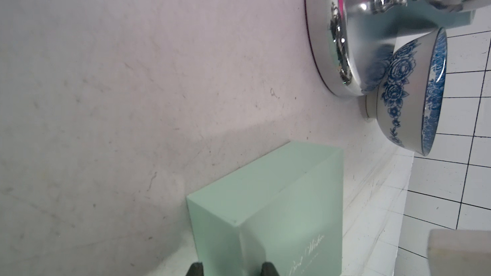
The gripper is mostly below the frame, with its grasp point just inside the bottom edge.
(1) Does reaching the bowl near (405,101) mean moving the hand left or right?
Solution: Right.
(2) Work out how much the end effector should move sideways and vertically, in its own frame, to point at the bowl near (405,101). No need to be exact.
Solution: Right 0.17 m, up 0.03 m.
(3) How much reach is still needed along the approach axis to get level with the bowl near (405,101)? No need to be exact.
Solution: 0.14 m.
